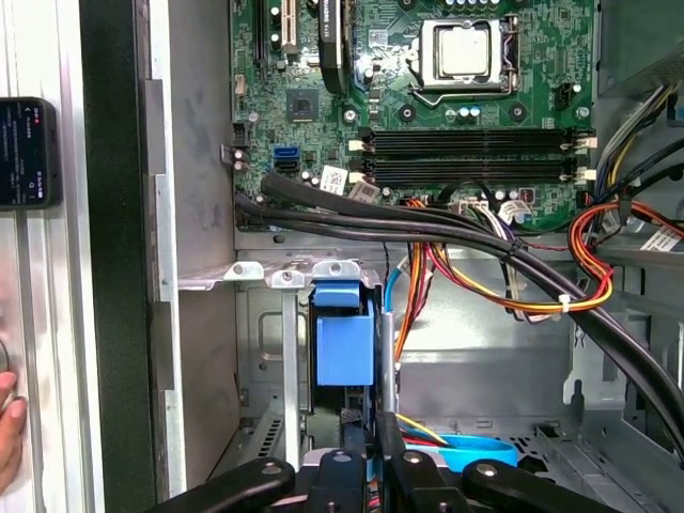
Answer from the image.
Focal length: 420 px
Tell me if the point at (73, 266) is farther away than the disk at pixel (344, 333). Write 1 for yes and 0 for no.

1

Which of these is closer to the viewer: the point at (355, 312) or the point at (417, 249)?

The point at (355, 312).

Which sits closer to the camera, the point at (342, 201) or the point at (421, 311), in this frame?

The point at (342, 201).

